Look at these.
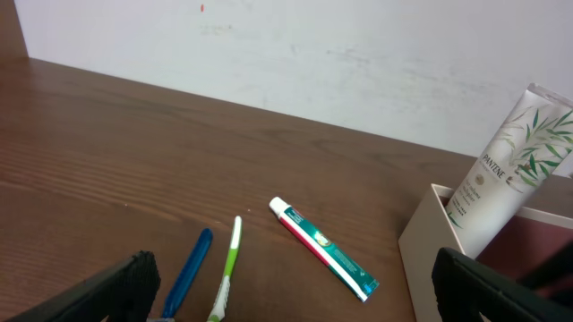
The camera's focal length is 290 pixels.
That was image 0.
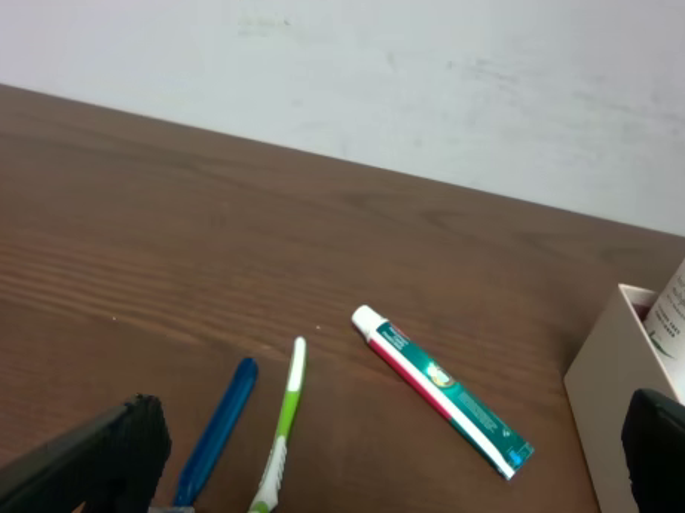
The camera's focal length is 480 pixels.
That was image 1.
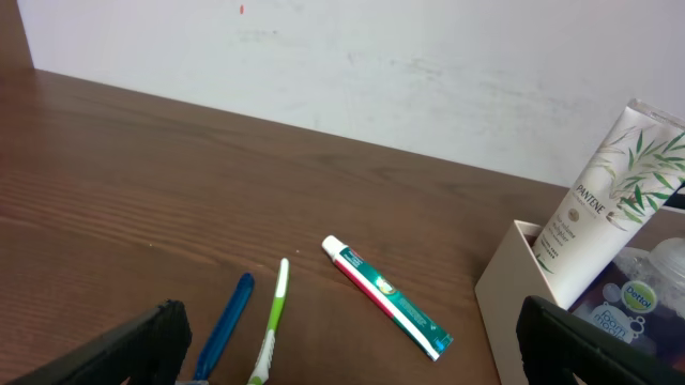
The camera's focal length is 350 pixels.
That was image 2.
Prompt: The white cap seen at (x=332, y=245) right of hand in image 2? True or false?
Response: false

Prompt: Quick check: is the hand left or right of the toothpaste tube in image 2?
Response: left

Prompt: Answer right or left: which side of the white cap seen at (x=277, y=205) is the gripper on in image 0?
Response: right

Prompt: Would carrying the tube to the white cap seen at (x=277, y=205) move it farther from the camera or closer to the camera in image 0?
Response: farther

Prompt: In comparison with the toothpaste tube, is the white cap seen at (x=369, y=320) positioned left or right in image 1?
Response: left

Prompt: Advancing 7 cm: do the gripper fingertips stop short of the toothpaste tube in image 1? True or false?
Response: true

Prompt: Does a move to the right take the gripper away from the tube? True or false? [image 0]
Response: false

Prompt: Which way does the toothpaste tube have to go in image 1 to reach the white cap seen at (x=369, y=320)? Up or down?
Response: up

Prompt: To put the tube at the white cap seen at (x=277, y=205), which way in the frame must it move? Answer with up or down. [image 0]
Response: down

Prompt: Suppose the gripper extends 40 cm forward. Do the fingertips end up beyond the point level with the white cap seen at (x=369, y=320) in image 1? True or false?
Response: true

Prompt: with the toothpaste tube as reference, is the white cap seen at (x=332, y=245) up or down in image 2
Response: up

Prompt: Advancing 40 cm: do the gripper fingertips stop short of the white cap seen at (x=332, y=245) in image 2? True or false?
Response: false

